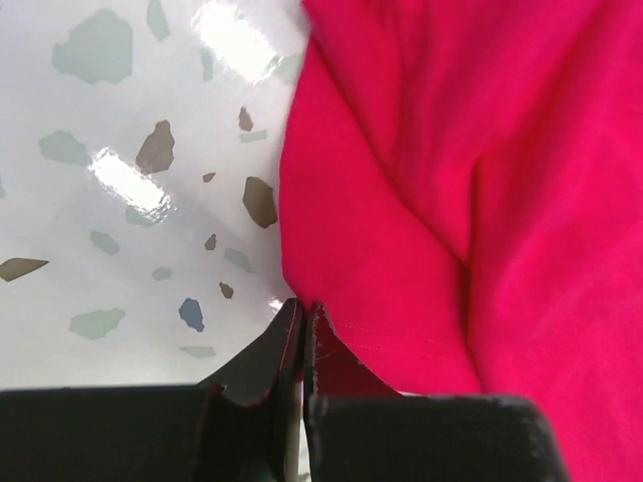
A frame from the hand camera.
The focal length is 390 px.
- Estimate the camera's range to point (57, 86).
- 13.2 cm
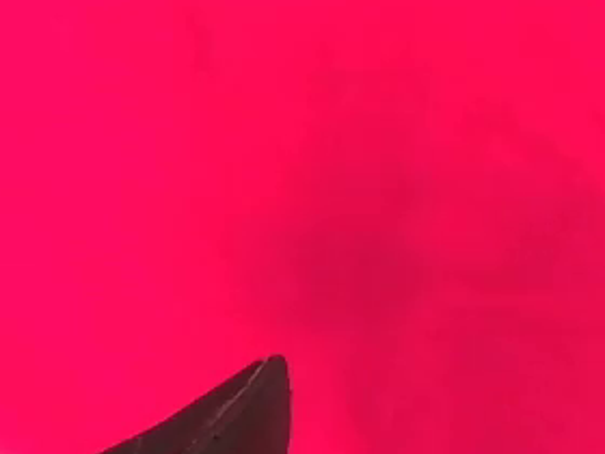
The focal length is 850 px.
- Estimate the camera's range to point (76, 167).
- 23.6 cm
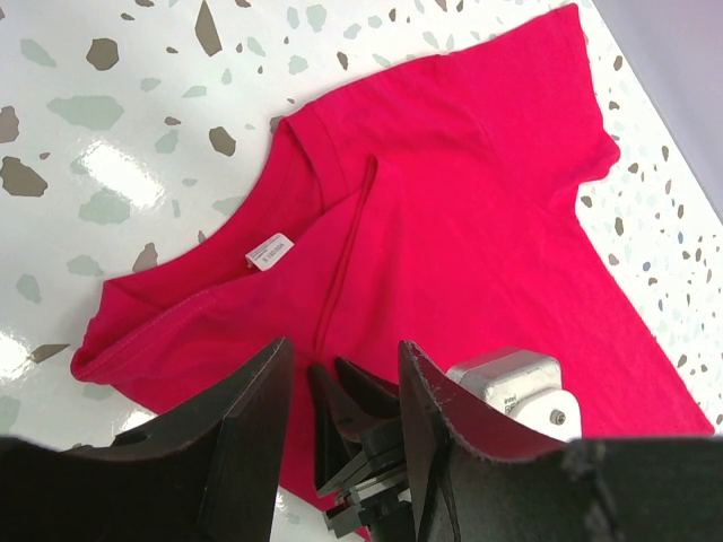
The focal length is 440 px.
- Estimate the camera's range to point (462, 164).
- 36.4 cm
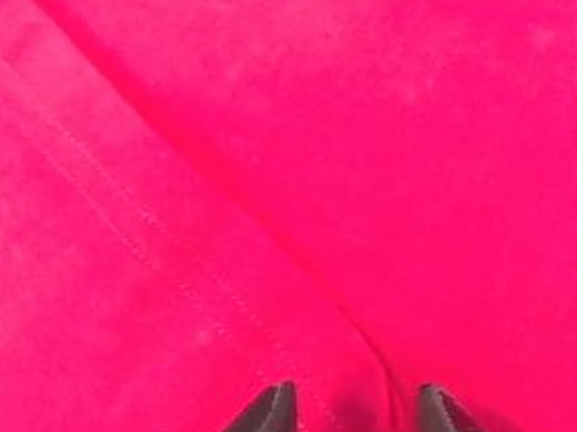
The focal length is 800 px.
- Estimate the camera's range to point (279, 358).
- 17.1 cm
